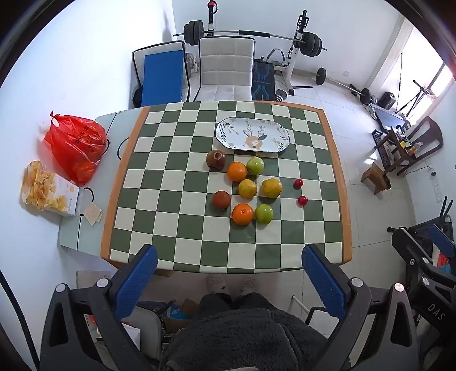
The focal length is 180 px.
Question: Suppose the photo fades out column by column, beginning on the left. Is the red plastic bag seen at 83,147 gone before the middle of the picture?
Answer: yes

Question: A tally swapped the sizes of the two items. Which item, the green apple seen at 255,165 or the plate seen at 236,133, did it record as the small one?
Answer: the plate

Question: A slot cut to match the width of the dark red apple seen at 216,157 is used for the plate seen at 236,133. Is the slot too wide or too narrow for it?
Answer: too narrow

